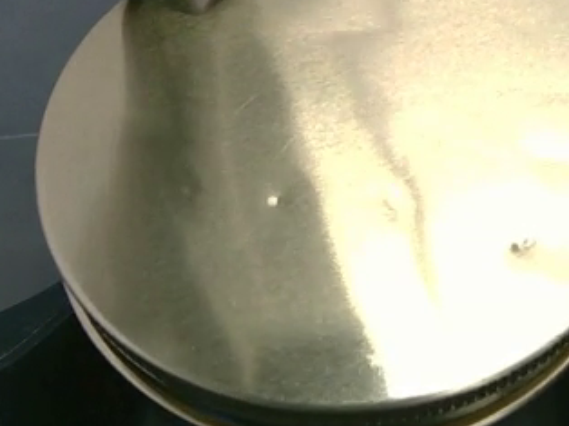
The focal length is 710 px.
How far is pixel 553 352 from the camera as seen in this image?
0.264 ft

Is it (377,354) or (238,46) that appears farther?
(238,46)

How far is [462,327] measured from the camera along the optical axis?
78 mm

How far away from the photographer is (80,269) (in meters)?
0.087

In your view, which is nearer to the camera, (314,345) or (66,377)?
(314,345)

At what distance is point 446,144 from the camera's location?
0.089 m

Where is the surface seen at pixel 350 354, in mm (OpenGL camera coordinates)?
(7, -15, -78)

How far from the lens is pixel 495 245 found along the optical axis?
82mm

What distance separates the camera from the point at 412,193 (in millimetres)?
86

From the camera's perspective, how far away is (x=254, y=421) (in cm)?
8.2

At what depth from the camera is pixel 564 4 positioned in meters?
0.097

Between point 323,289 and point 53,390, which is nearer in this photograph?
point 323,289

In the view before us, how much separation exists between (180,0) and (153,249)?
4.1cm

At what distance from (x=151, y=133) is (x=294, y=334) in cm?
3.4

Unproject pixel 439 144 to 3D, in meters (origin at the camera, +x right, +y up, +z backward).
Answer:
(0.020, 0.009, -0.089)

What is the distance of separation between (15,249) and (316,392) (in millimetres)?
109

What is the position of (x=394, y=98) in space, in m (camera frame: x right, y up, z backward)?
(0.015, 0.015, -0.092)

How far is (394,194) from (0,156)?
0.405 ft

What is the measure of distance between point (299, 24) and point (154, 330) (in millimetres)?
47

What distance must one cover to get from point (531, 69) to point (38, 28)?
0.149 metres

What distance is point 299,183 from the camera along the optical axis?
0.289ft
